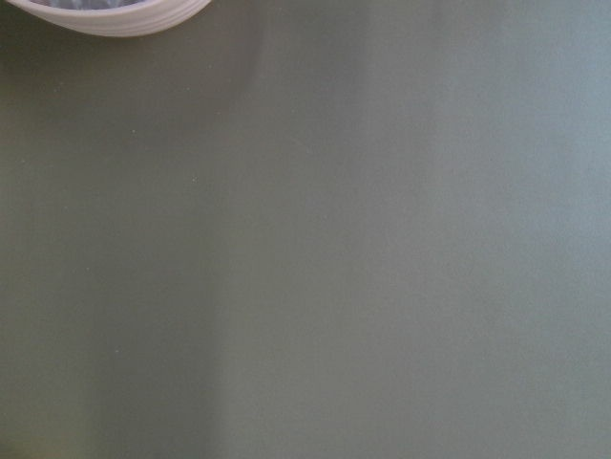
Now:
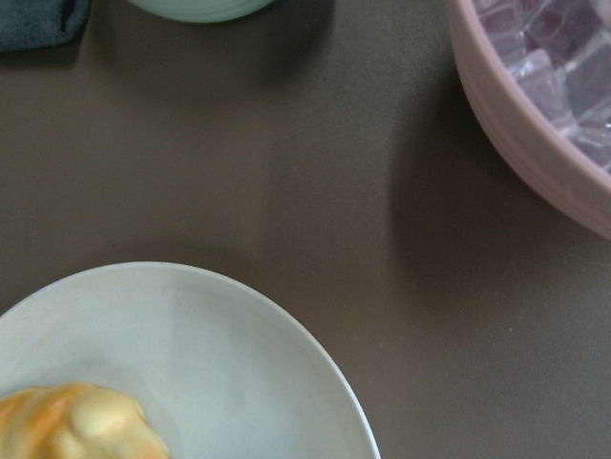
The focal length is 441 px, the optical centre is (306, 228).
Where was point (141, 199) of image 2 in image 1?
out of view
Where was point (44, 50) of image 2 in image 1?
out of view
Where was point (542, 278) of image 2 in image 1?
[66, 63]
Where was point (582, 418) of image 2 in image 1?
[79, 133]
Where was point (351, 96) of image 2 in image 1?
out of view
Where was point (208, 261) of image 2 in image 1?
out of view
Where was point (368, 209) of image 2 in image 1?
out of view
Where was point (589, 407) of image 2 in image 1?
[83, 128]
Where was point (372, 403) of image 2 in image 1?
out of view
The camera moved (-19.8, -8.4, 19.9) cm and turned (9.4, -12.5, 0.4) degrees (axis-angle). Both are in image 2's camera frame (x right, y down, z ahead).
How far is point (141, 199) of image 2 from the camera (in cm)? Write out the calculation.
Match in image 1: out of view, so can't triangulate
Depth ≈ 21.1 cm
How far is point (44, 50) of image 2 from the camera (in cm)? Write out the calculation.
Match in image 1: out of view, so can't triangulate
Depth ≈ 23.5 cm
